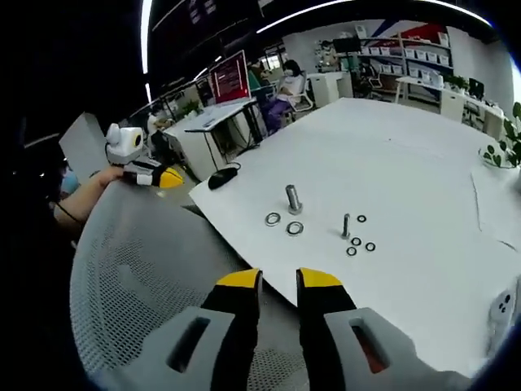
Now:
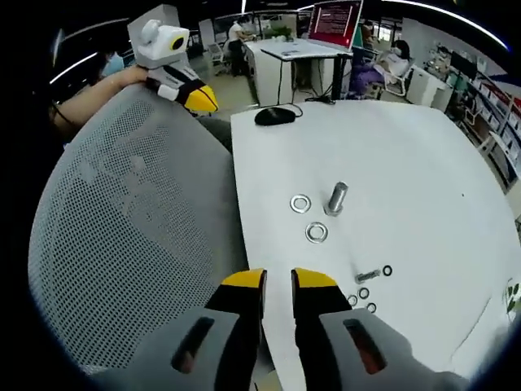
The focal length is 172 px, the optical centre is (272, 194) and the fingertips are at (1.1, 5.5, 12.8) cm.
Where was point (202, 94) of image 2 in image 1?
[169, 174]
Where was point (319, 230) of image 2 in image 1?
[295, 226]
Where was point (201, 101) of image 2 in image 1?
[170, 179]
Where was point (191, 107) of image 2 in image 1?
[165, 187]
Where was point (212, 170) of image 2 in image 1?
[197, 233]
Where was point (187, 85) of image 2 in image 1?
[156, 171]
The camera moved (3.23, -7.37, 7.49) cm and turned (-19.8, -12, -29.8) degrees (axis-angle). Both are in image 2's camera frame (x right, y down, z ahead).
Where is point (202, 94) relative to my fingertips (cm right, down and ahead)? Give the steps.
Same point in image 1: (169, 174)
Lens distortion: significant, but it mostly cancels in the depth
Corrected for the turn = (169, 174) rotated by (19.8, 12, 29.8) degrees = (240, 71)
Parallax in x = 240 − 202 = 38 px
Pixels from centre = 240 − 272 = -32 px
Depth = (focal length × move right − pixels from centre × move ahead) / parallax = (172 × 3.23 − (-32) × 7.49) / 38 = (555.56 − (-239.68)) / 38 = 795.24 / 38 = 20.9 cm
Right of the camera ≈ -10.5 cm
Down from the camera ≈ -14.9 cm
From the fingertips = (right, down, depth) − fingertips = (-10.5, -14.9, 20.9) − (1.1, 5.5, 12.8) = (-11.6, -20.4, 8.1) cm
Would closing now pinch that exact spot? no
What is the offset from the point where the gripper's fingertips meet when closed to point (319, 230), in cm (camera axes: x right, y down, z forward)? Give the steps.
Same point in image 1: (295, 226)
Lens distortion: small
Corrected for the turn = (295, 226) rotated by (19.8, 12, 29.8) degrees = (327, 186)
Parallax in y = 186 − 230 = -44 px
Pixels from centre = 186 − 194 = -8 px
Depth = (focal length × move down − pixels from centre × move ahead) / parallax = (172 × (-7.37) − (-8) × 7.49) / (-44) = (-1267.64 − (-59.92)) / (-44) = -1207.72 / (-44) = 27.4 cm
Right of the camera ≈ 7.8 cm
Down from the camera ≈ 6.0 cm
From the fingertips = (right, down, depth) − fingertips = (7.8, 6.0, 27.4) − (1.1, 5.5, 12.8) = (6.7, 0.5, 14.6) cm
Would closing now pinch that exact spot? no
